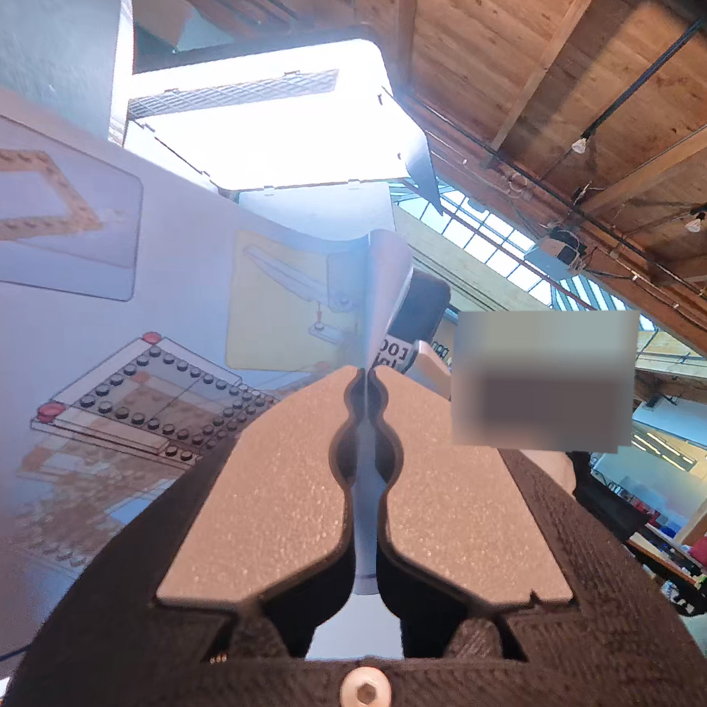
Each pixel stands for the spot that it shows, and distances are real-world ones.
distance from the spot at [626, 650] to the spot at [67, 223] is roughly 12.5 centimeters
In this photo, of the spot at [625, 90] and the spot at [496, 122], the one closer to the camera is the spot at [625, 90].
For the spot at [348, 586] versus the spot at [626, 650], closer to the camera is the spot at [626, 650].
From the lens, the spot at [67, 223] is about 9.7 centimeters away.
